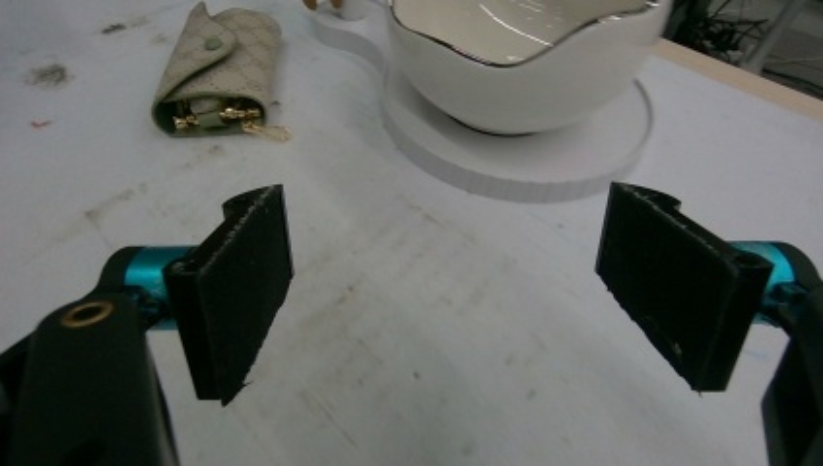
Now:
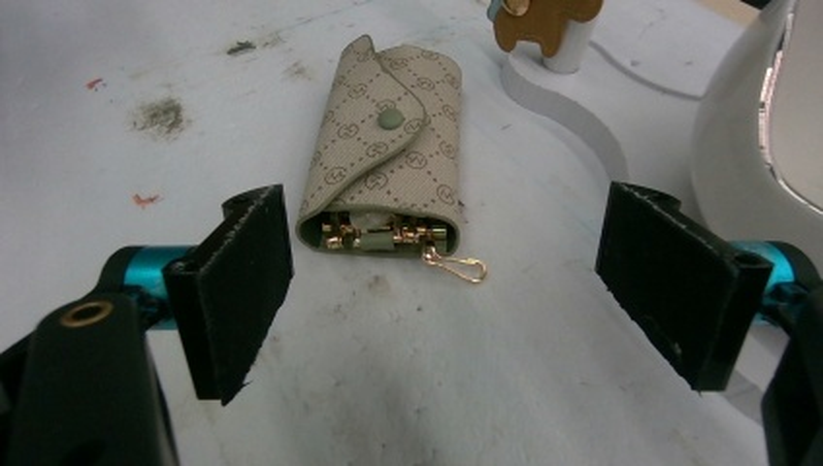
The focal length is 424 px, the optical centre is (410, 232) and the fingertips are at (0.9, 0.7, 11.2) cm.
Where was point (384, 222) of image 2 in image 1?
[213, 105]
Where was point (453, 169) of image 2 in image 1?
[262, 75]
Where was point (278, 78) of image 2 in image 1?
[144, 45]
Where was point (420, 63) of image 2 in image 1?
[242, 17]
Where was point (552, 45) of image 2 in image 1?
out of view
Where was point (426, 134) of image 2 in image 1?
[240, 53]
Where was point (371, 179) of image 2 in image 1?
[200, 79]
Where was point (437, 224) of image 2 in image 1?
[251, 106]
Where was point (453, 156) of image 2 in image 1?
[263, 68]
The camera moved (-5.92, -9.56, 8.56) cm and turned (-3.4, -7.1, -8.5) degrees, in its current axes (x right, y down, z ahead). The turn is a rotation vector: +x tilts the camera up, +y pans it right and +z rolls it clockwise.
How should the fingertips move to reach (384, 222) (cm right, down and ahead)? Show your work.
Match in image 1: (213, 105)
Lens distortion: small
Without the rotation = (213, 105) rotated by (3.4, 7.1, 8.5) degrees = (292, 60)
Shift in y = 60 - 222 = -162 px
Pixels from centre = 60 - 232 = -172 px
Depth = (focal length * move down - pixels from centre * move ahead) / shift = (424 * (-9.56) - (-172) * 8.56) / (-162) = (-4053.44 - (-1472.32)) / (-162) = -2581.12 / (-162) = 15.9 cm
Right of the camera = (x - centre x) * depth / focal length = (384 - 410) * 15.9 / 424 = -1.0 cm
Down from the camera = (y - centre y) * depth / focal length = (222 - 232) * 15.9 / 424 = -0.4 cm
From the fingertips = (right, down, depth) - fingertips = (-1.0, -0.4, 15.9) - (0.9, 0.7, 11.2) = (-1.9, -1.1, 4.7) cm
Would the fingertips close on that exact spot? no
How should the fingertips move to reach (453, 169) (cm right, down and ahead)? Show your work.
Match in image 1: (262, 75)
Lens distortion: small
Without the rotation = (262, 75) rotated by (3.4, 7.1, 8.5) degrees = (342, 35)
Shift in y = 35 - 169 = -134 px
Pixels from centre = 35 - 232 = -197 px
Depth = (focal length * move down - pixels from centre * move ahead) / shift = (424 * (-9.56) - (-197) * 8.56) / (-134) = (-4053.44 - (-1686.32)) / (-134) = -2367.12 / (-134) = 17.7 cm
Right of the camera = (x - centre x) * depth / focal length = (453 - 410) * 17.7 / 424 = 1.8 cm
Down from the camera = (y - centre y) * depth / focal length = (169 - 232) * 17.7 / 424 = -2.6 cm
From the fingertips = (right, down, depth) - fingertips = (1.8, -2.6, 17.7) - (0.9, 0.7, 11.2) = (0.9, -3.3, 6.5) cm
Would the fingertips close on that exact spot? no
